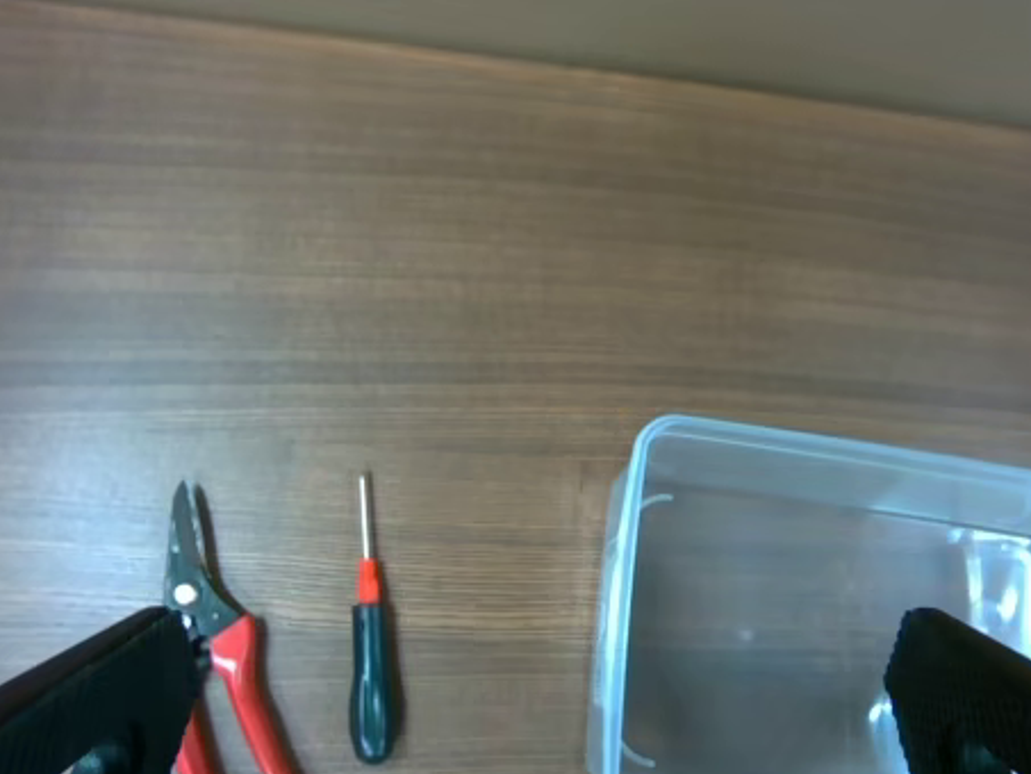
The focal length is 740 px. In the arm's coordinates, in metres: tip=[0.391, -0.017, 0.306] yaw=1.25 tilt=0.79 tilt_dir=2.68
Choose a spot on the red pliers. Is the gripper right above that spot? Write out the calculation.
Red pliers: at (219, 622)
Spot straight below the gripper: (463, 633)
Error right in the image ≈ -0.123 m
Error up in the image ≈ 0.005 m
Image right, in the arm's axes = (cos(yaw), sin(yaw)) = (cos(1.25), sin(1.25)) = (0.315, 0.949)
Image up, in the arm's axes = (-sin(yaw), cos(yaw)) = (-0.949, 0.315)
Move = error right × image right + error up × image up = -0.123 × (0.315, 0.949) + 0.005 × (-0.949, 0.315) = (-0.043, -0.115) m
New position = tip + move = (0.391, -0.017) + (-0.043, -0.115) = (0.348, -0.132) m
Distance to move = √((-0.043)² + (-0.115)²) = 0.123 m
Lined up (within 0.02 m)? 0.123 ≥ 0.02, so no
